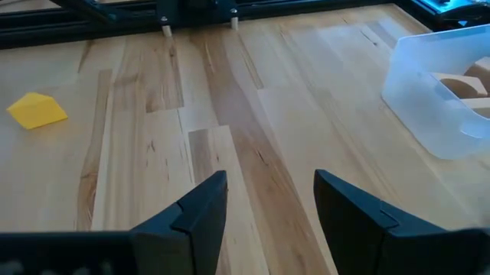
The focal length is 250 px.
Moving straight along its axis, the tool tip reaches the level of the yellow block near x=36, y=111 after 0.15 m.
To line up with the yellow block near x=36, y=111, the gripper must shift left.
